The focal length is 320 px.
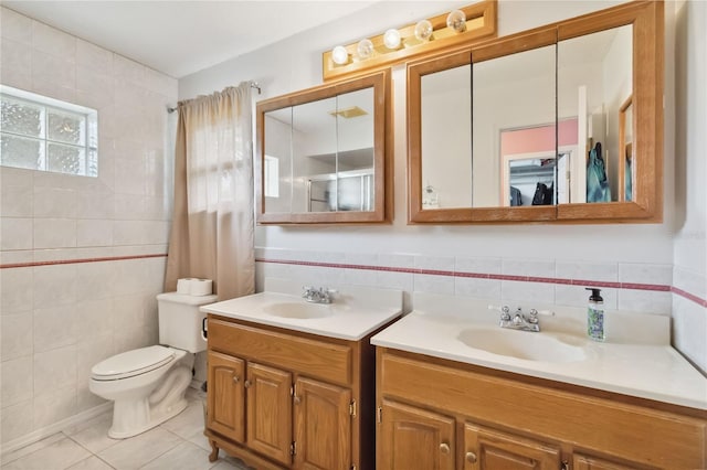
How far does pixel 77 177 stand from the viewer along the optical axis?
2.08 metres

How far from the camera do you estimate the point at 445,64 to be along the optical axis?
1.54 metres

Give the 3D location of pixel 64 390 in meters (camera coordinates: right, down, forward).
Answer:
(-1.85, 0.99, 2.03)

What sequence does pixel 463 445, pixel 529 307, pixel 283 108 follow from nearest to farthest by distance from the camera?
pixel 463 445 → pixel 529 307 → pixel 283 108

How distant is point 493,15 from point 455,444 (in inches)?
70.6

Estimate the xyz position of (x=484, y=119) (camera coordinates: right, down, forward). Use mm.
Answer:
(611, -539, 1479)

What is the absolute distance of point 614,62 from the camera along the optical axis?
1.24 m

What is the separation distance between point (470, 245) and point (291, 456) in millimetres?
1295

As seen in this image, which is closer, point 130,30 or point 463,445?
point 463,445

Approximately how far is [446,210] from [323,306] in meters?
0.86

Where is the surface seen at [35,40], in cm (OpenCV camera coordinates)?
(-191, -117, 191)

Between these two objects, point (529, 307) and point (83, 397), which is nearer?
point (529, 307)

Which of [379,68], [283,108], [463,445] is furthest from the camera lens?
[283,108]

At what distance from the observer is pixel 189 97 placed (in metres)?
2.60

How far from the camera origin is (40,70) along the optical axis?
1.93m

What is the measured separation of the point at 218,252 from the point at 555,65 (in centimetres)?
219

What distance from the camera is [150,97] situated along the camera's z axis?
2494 mm

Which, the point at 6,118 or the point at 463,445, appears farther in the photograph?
the point at 6,118

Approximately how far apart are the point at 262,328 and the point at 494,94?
1.57 m

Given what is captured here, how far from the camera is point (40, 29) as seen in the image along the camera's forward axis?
1922 mm

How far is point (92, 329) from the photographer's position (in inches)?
85.0

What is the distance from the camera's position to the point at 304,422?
4.66ft

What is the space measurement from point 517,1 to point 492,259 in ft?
3.88
